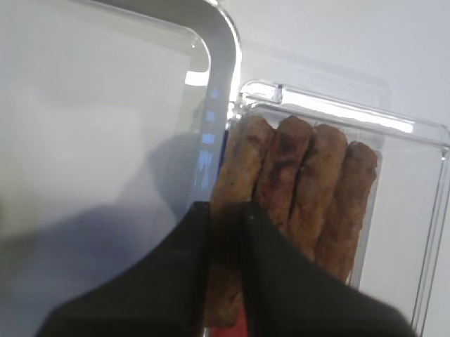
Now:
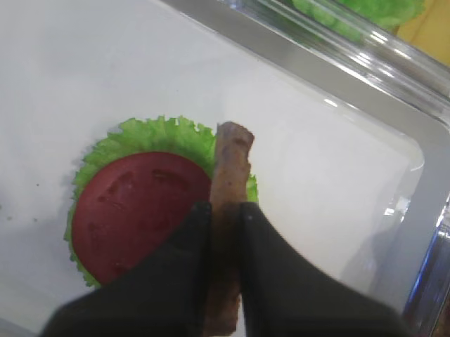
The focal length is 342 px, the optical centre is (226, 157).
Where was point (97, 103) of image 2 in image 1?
out of view
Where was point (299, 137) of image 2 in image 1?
[22, 61]
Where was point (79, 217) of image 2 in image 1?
out of view
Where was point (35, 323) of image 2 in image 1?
out of view
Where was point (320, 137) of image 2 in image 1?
[55, 55]
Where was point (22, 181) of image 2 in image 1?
out of view
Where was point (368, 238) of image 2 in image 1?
[159, 169]
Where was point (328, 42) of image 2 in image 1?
out of view
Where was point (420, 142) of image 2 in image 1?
[199, 31]
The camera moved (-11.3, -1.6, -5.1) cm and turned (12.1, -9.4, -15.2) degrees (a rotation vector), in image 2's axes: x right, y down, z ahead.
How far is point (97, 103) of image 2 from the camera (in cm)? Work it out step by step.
In image 1: out of view, so can't triangulate
Depth by eye ~ 22.5 cm
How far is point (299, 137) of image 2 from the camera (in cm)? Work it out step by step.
In image 1: (22, 61)
Lens distortion: small
With the camera's turn undone = (22, 61) rotated by (-12.1, 9.4, 15.2) degrees = (118, 102)
Shift in x = 118 - 299 = -181 px
Pixels from centre = 118 - 226 = -108 px
Depth = (focal length * move right - pixels from centre * move ahead) / shift = (342 * (-11.3) - (-108) * (-5.1)) / (-181) = (-3864.6 - 550.8) / (-181) = -4415.4 / (-181) = 24.4 cm
